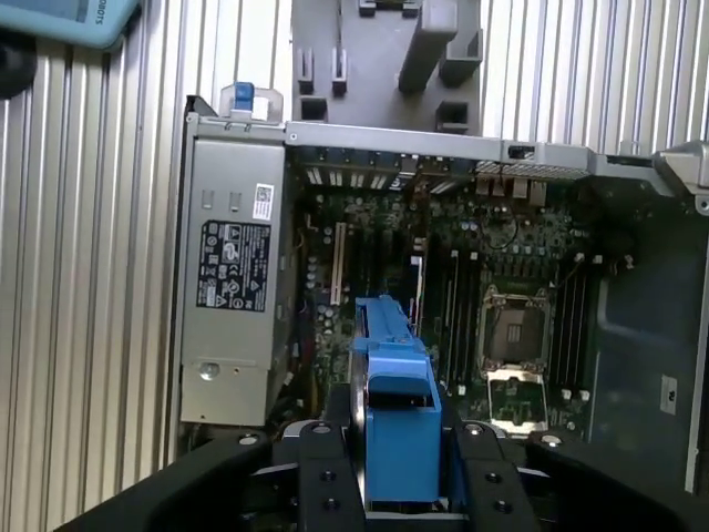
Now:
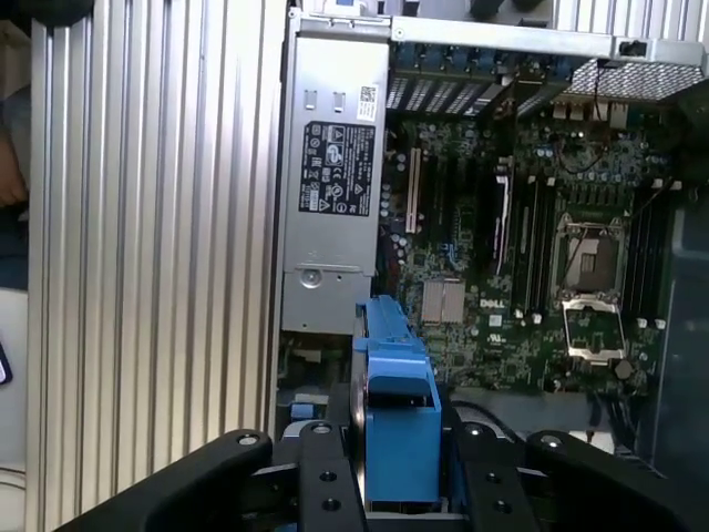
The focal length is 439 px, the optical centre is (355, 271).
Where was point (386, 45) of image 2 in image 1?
[281, 148]
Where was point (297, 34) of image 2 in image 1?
[194, 138]
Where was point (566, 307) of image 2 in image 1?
[491, 378]
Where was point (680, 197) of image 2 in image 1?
[602, 270]
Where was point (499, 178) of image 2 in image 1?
[413, 259]
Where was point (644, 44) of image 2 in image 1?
[532, 148]
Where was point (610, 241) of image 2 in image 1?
[536, 311]
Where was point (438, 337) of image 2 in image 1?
hidden
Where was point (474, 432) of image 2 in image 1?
on the gripper
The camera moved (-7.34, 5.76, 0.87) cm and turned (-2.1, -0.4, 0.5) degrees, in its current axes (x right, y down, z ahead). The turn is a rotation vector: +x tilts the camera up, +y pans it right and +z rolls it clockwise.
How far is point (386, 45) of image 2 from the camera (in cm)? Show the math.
Same point in image 1: (281, 148)
Lens distortion: small
With the camera's turn undone = (281, 148) rotated by (2.1, 0.4, -0.5) degrees = (282, 131)
Disparity in x = 282 − 386 = -104 px
Pixels from centre = 282 − 355 = -73 px
Depth = (focal length × move right − pixels from centre × move ahead) / disparity = (439 × (-7.34) − (-73) × 0.87) / (-104) = (-3222.26 − (-63.51)) / (-104) = -3158.75 / (-104) = 30.4 cm
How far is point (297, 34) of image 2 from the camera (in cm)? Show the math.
Same point in image 1: (194, 138)
Lens distortion: small
With the camera's turn undone = (194, 138) rotated by (2.1, 0.4, -0.5) degrees = (194, 122)
Disparity in x = 194 − 297 = -103 px
Pixels from centre = 194 − 355 = -161 px
Depth = (focal length × move right − pixels from centre × move ahead) / disparity = (439 × (-7.34) − (-161) × 0.87) / (-103) = (-3222.26 − (-140.07)) / (-103) = -3082.19 / (-103) = 29.9 cm
